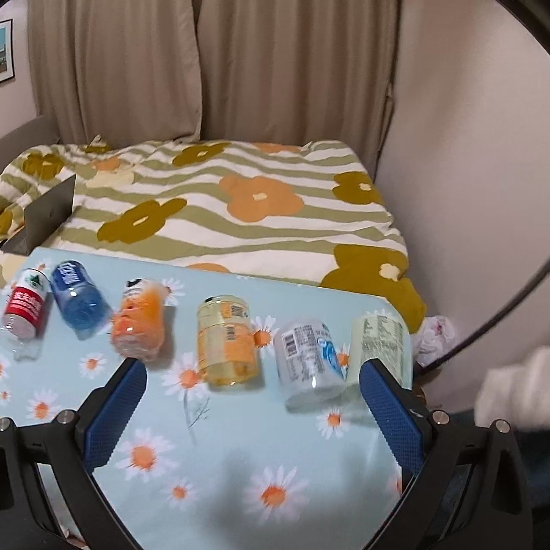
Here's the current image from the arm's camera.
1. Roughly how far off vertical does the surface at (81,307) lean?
6°
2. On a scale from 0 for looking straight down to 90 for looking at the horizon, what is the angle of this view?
44°
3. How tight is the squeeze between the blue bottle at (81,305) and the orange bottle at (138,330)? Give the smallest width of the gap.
4.5 cm
